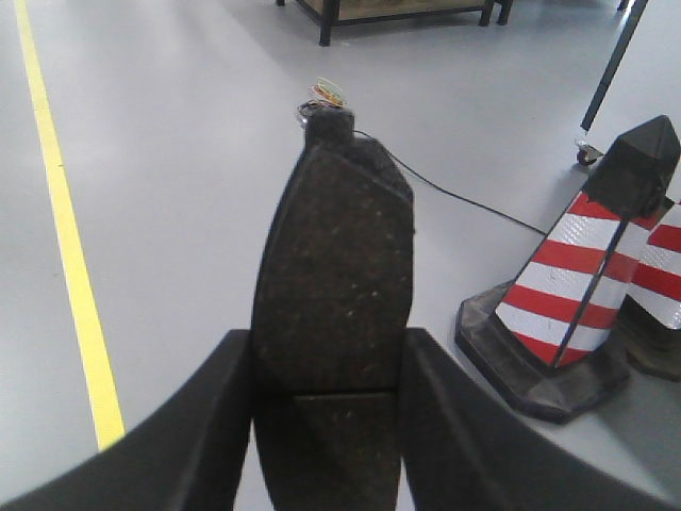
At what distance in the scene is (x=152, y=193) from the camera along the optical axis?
5.667 feet

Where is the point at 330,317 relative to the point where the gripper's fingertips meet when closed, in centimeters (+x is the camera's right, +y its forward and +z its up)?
(0.0, 0.3, 1.0)

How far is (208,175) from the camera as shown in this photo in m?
1.830

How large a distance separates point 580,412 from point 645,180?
21.87 inches

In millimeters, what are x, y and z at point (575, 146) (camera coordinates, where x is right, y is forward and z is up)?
(1020, 2179, 356)

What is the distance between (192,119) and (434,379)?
2.138 metres

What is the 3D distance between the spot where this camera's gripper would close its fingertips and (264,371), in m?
0.019

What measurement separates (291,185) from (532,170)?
2070 millimetres

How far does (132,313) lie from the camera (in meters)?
1.354

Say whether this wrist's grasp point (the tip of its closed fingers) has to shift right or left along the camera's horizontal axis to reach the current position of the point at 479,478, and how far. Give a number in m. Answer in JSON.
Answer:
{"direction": "right", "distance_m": 0.019}

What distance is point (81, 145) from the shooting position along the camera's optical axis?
6.238 feet

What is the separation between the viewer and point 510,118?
2.319 meters

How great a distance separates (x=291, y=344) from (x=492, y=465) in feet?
0.212

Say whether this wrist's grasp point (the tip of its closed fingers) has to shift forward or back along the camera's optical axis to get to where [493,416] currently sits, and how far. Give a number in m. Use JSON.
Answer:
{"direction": "back", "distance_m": 0.037}

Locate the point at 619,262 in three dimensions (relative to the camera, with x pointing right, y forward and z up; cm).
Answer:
(58.5, 106.0, -6.0)

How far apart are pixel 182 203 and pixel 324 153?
1.651 m

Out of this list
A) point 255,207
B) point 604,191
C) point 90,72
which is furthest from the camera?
point 90,72

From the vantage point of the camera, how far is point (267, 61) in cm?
257.6

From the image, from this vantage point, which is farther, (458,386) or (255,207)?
(255,207)

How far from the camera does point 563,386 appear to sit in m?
1.220

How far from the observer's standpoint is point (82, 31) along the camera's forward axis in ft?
8.720

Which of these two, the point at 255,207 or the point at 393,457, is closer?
the point at 393,457

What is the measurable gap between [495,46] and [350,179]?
124.44 inches

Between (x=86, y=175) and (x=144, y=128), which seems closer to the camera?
(x=86, y=175)

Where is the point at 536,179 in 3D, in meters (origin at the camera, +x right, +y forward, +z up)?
(0.783, 1.976, 0.199)

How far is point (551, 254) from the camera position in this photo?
3.758ft

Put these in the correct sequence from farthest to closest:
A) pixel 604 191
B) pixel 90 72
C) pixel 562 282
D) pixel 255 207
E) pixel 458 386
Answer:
1. pixel 90 72
2. pixel 255 207
3. pixel 562 282
4. pixel 604 191
5. pixel 458 386
